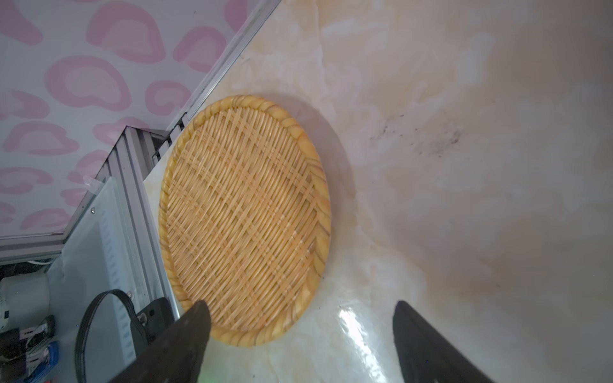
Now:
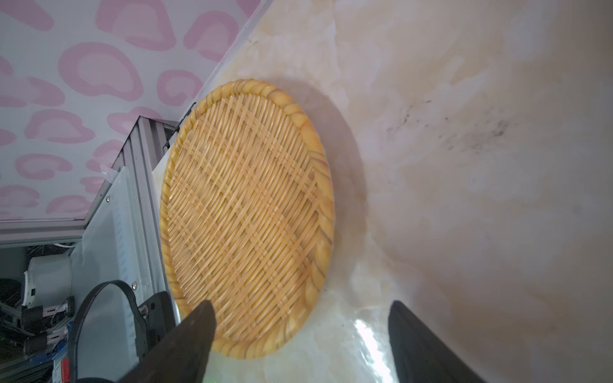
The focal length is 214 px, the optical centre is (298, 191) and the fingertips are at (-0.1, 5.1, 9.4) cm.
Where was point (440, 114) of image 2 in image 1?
[411, 126]
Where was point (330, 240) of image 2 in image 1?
[328, 233]
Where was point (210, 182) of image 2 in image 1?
[209, 188]
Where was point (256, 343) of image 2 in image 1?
[265, 330]
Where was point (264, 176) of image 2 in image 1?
[263, 181]
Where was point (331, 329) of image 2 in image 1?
[330, 311]
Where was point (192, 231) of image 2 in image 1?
[192, 236]
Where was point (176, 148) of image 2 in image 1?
[173, 158]
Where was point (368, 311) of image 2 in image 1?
[360, 291]
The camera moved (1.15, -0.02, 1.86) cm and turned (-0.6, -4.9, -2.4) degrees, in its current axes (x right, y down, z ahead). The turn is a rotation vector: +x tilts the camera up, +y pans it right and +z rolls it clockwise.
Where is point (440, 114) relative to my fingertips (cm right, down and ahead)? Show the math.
Match in image 1: (411, 126)
Lens distortion: small
With the camera's turn undone = (411, 126) rotated by (0.6, 4.9, 2.4) degrees = (439, 126)
Disparity in y = 126 − 114 = 12 px
Pixels from centre = 126 − 191 = -65 px
Depth = (focal length × move down − pixels from centre × move ahead) / disparity = (214 × (-0.02) − (-65) × 1.86) / 12 = (-4.28 − (-120.9)) / 12 = 116.62 / 12 = 9.7 cm
Right of the camera ≈ 6.5 cm
Down from the camera ≈ -3.3 cm
Offset = (right, down, depth) − fingertips = (6.5, -3.3, 9.7) − (-0.1, 5.1, 9.4) = (6.6, -8.4, 0.3) cm
Between the fingers? no
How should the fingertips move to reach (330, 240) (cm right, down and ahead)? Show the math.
Match in image 1: (328, 233)
Lens distortion: small
With the camera's turn undone = (328, 233) rotated by (0.6, 4.9, 2.4) degrees = (345, 233)
Disparity in x = 345 − 330 = 15 px
Pixels from centre = 345 − 298 = 47 px
Depth = (focal length × move right − pixels from centre × move ahead) / disparity = (214 × 1.15 − 47 × 1.86) / 15 = (246.1 − 87.42) / 15 = 158.68 / 15 = 10.6 cm
Right of the camera = (x − centre x) × depth / focal length = (330 − 298) × 10.6 / 214 = 1.6 cm
Down from the camera = (y − centre y) × depth / focal length = (240 − 191) × 10.6 / 214 = 2.4 cm
Offset = (right, down, depth) − fingertips = (1.6, 2.4, 10.6) − (-0.1, 5.1, 9.4) = (1.7, -2.7, 1.2) cm
Between the fingers? no
